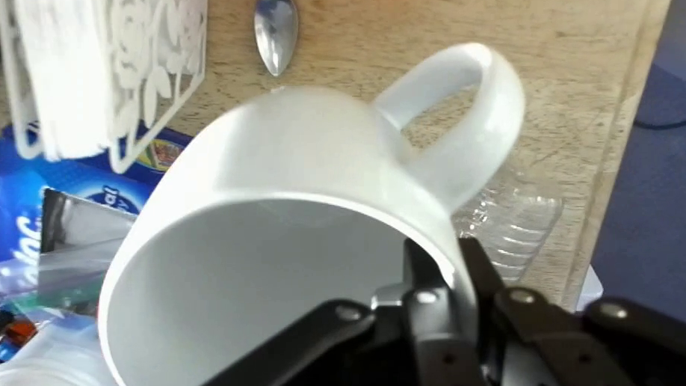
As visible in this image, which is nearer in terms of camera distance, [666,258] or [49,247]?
[49,247]

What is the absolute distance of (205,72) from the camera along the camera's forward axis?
1.182ft

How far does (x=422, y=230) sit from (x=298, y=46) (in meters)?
0.250

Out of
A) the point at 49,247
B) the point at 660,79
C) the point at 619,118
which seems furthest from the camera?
the point at 660,79

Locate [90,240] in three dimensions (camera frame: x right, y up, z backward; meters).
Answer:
(-0.154, -0.029, -0.334)

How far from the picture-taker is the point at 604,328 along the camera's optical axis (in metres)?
0.115

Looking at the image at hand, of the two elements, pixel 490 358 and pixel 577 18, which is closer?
pixel 490 358

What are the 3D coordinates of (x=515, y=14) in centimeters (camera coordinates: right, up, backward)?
(10.4, 10.7, -33.5)

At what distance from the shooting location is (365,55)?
13.85 inches

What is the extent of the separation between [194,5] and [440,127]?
0.563 ft

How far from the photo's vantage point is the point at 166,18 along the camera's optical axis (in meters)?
0.263

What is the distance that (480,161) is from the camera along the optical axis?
0.145 m

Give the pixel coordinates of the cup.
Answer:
[302,144]

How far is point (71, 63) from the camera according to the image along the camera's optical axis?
199 millimetres

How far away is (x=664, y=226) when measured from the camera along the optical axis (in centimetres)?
145.6

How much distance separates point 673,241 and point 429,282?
5.242 feet

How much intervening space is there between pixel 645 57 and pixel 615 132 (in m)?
0.051

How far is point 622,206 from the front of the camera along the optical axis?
1435mm
